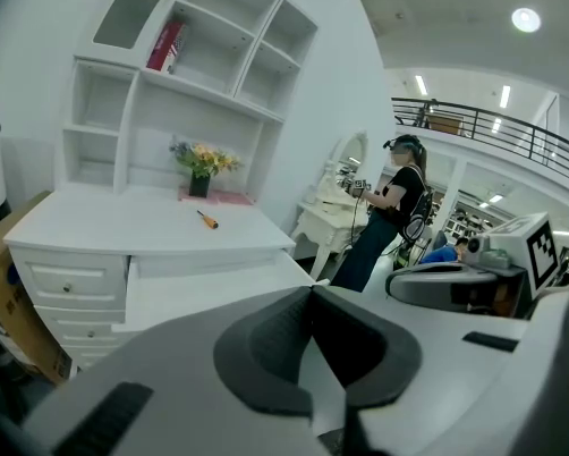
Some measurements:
**Where in the image can you see a screwdriver? It may not be in the frame, in which case answer "NOT_FOUND".**
(207, 218)

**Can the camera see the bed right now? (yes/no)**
no

**What's the depth to pixel (298, 99)? A rough figure will do. Use a full sentence.**
The z-distance from the camera to pixel (298, 99) is 101 centimeters.

